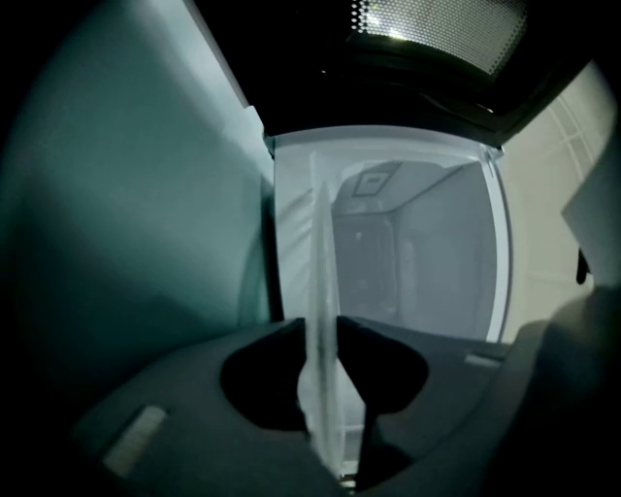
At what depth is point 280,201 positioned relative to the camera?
0.097 meters

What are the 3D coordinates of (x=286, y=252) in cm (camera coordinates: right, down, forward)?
(-2.1, 0.5, 10.8)

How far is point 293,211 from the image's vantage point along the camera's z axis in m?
0.097

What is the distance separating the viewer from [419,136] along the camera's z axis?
0.112m

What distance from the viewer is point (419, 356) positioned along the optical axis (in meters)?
0.037

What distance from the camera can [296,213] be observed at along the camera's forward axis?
3.82 inches

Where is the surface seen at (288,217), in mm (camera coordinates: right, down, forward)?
(-18, -19, 97)

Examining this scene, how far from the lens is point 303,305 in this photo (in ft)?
0.339

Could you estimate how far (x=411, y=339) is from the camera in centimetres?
4.8

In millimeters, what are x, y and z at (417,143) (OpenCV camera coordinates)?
(103, -105, 112)

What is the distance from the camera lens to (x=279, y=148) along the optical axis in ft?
0.331

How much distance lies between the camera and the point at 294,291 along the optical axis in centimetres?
10.5
